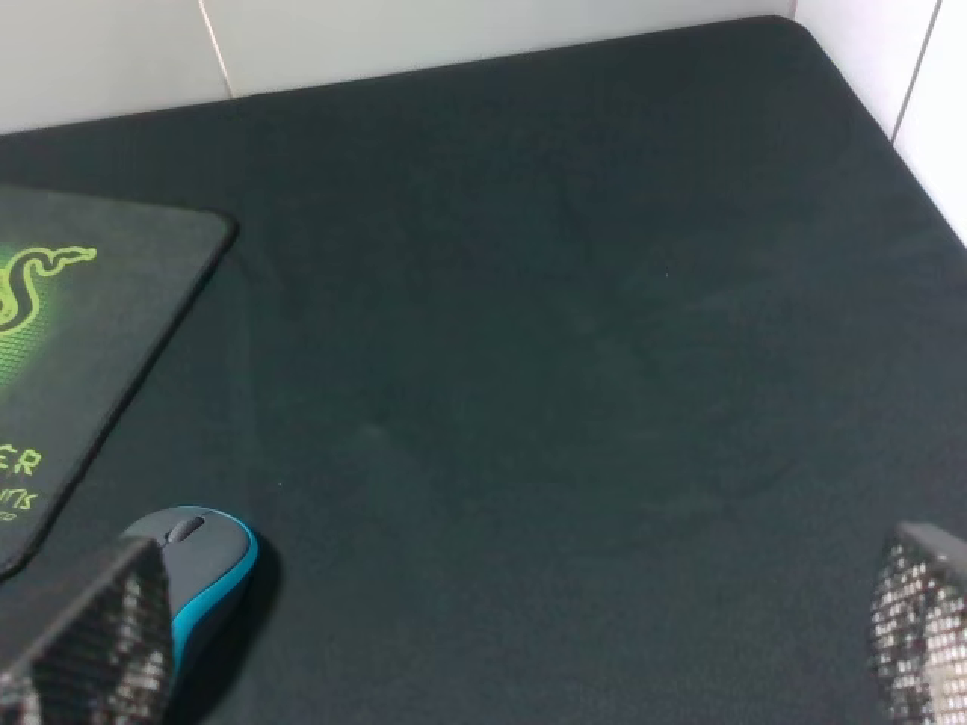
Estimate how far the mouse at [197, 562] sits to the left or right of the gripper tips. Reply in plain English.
Close to 11.9 centimeters to the left.
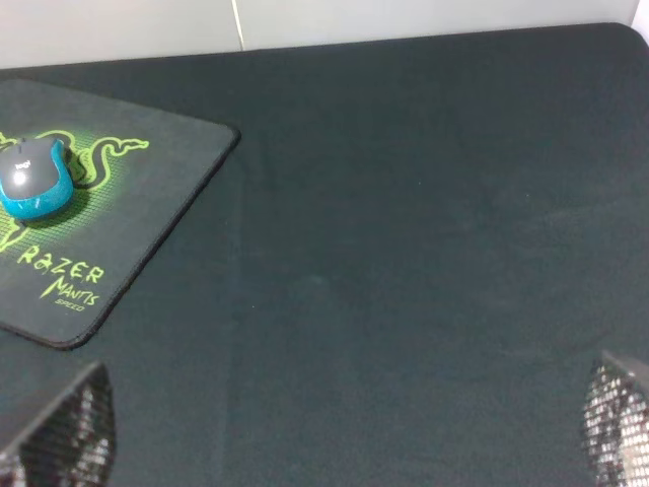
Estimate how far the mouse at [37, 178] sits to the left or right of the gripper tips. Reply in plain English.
Close to 22.5 centimeters to the left.
